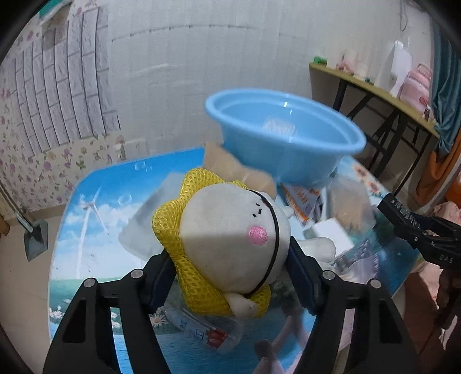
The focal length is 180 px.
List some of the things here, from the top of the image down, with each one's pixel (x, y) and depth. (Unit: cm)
1. small green box: [318, 59], 58.0 cm
2. blue plastic basin: [299, 141], 15.3 cm
3. clear plastic package: [349, 200], 20.7 cm
4. white box: [330, 228], 16.5 cm
5. clear plastic package: [359, 264], 15.3 cm
6. clear plastic package: [222, 334], 8.6 cm

